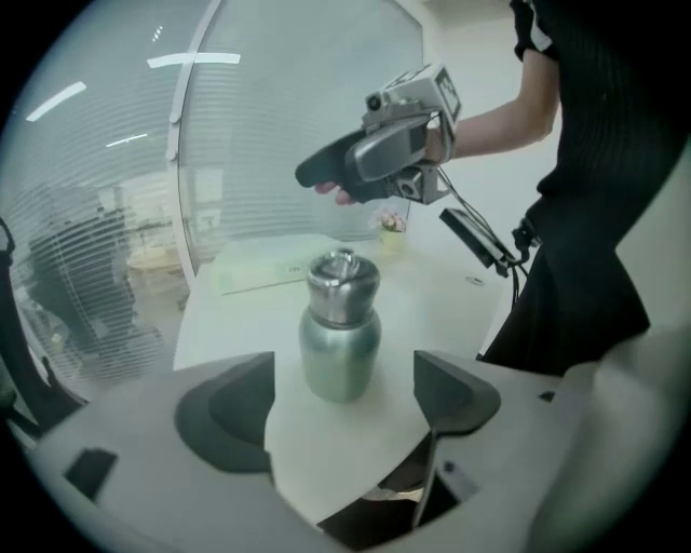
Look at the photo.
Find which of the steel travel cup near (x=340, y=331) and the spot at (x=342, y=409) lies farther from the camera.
The spot at (x=342, y=409).
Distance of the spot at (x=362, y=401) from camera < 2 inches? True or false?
False.
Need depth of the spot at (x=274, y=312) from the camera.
Roughly 268 millimeters.
